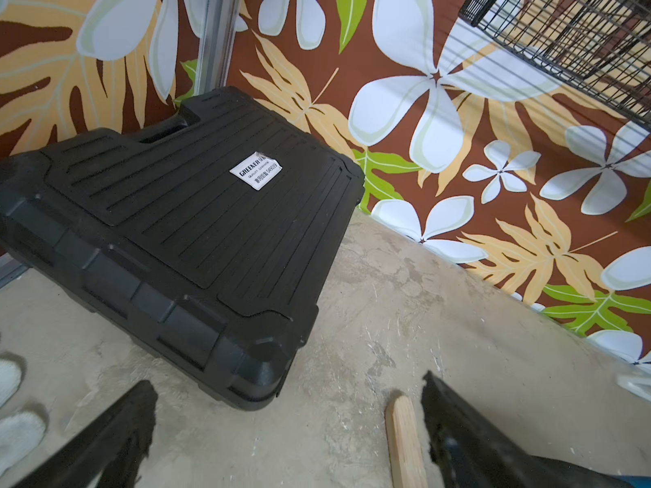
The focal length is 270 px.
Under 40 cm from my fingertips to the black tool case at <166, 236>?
yep
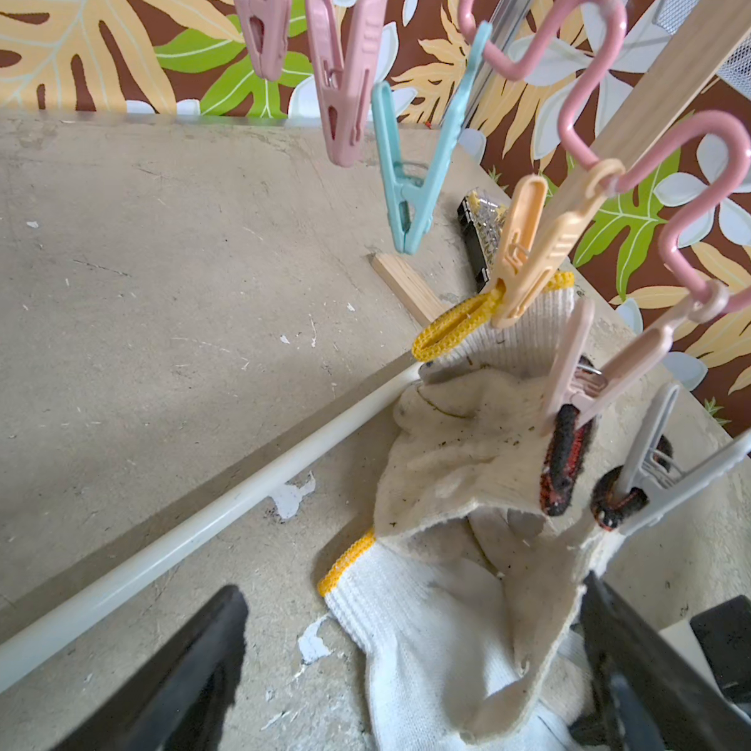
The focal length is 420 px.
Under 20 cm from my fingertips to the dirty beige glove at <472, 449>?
yep
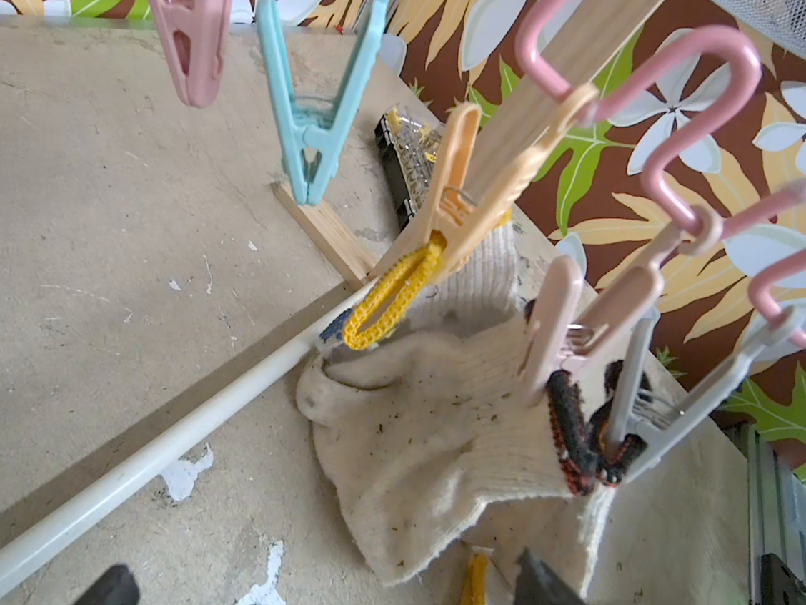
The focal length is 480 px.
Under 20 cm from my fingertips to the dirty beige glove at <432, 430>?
yep
